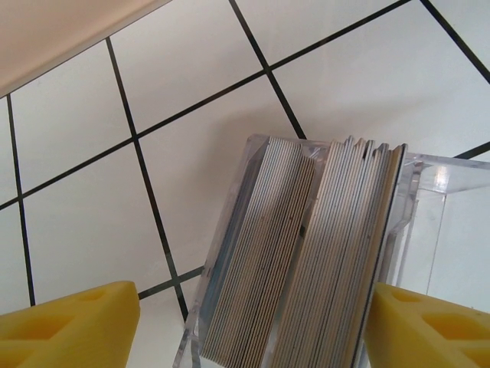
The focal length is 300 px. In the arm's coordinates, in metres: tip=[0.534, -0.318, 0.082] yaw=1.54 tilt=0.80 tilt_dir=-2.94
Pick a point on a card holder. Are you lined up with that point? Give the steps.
Card holder: at (440, 222)
Spot straight below the gripper: (277, 290)
Error right in the image ~ 0.081 m
Error up in the image ~ 0.032 m
Image right, in the arm's axes = (cos(yaw), sin(yaw)) = (cos(1.54), sin(1.54)) = (0.031, 1.000)
Image up, in the arm's axes = (-sin(yaw), cos(yaw)) = (-1.000, 0.031)
Move = error right * image right + error up * image up = 0.081 * (0.031, 1.000) + 0.032 * (-1.000, 0.031) = (-0.029, 0.082) m
Goal = tip + move = (0.534, -0.318) + (-0.029, 0.082) = (0.505, -0.236) m
Distance to move = sqrt((-0.029)**2 + 0.082**2) = 0.087 m
Lined up (within 0.02 m)? 0.087 >= 0.02, so no
